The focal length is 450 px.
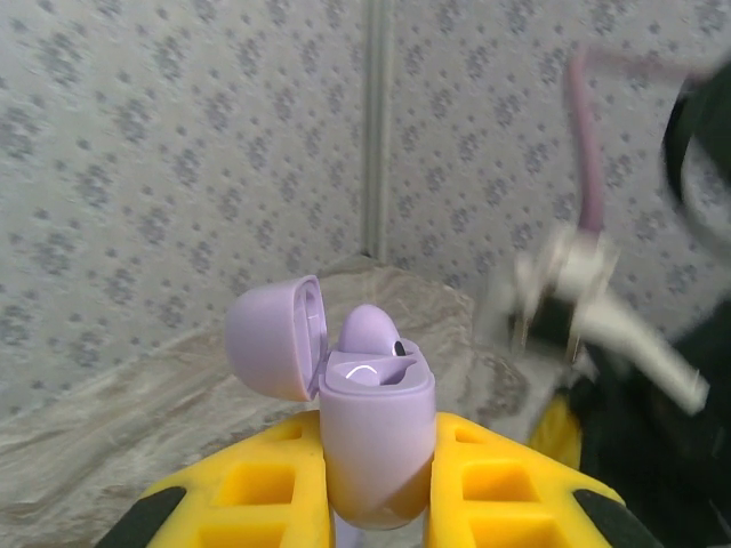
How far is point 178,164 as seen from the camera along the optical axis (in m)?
0.58

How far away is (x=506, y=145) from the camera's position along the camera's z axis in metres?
0.71

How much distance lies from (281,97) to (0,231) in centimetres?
39.8

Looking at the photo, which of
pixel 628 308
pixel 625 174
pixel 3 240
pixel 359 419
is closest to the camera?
pixel 359 419

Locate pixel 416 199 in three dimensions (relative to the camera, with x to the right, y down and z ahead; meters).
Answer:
(0.086, -0.143, 0.852)

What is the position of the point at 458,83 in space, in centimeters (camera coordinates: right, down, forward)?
(14.2, -30.9, 72.3)

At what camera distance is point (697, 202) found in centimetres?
57.4

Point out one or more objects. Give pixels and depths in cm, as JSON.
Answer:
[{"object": "lilac charging case", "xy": [376, 399], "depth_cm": 6.8}]

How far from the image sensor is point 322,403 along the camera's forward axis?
73 mm

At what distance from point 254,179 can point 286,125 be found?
0.333ft

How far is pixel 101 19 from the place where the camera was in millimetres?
468

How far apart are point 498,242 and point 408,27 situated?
0.39 meters

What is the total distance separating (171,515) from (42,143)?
536mm

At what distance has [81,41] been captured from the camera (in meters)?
0.46

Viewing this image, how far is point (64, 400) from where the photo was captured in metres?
0.52

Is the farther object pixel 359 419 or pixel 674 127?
pixel 674 127

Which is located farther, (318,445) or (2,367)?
(2,367)

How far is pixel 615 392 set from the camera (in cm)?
17.6
